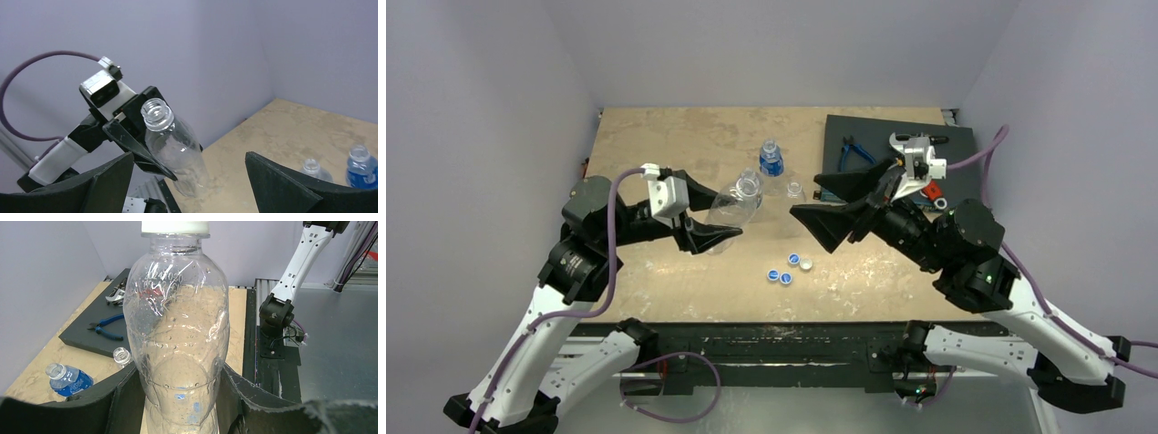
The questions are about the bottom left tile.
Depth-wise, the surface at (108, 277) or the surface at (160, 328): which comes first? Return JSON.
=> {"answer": "surface at (160, 328)"}
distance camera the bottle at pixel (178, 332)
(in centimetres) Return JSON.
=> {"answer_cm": 9.1}
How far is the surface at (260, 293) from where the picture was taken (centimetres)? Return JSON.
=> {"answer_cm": 77.1}
